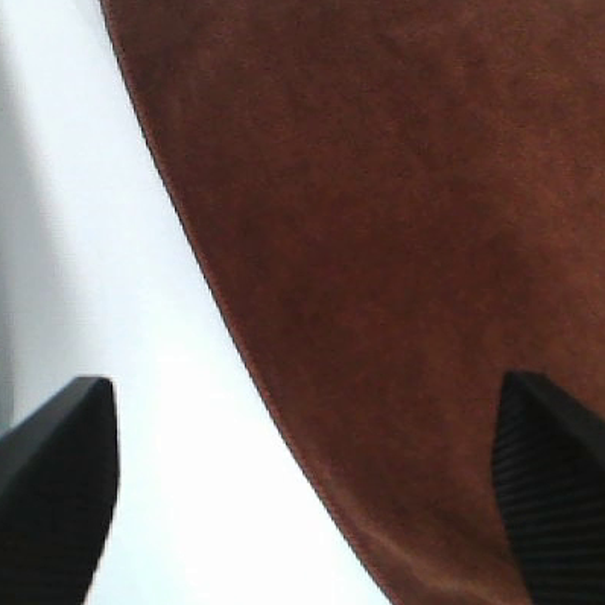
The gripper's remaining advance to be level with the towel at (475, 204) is 20.9 cm.
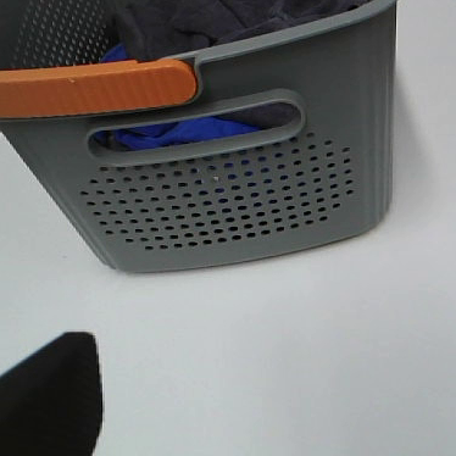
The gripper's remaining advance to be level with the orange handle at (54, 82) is 19.6 cm.
